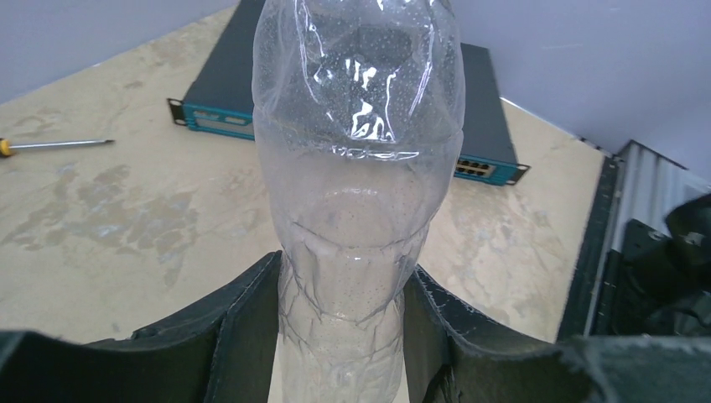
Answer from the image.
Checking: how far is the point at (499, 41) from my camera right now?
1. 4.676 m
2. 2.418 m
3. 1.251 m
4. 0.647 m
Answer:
4
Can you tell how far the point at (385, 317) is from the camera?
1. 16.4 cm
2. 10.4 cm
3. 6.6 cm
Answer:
2
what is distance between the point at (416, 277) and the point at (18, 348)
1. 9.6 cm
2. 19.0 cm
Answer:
1
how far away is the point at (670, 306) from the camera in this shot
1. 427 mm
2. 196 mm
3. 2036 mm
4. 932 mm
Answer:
1
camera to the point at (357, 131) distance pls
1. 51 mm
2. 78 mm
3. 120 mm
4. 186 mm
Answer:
2
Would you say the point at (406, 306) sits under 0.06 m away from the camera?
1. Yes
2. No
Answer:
2
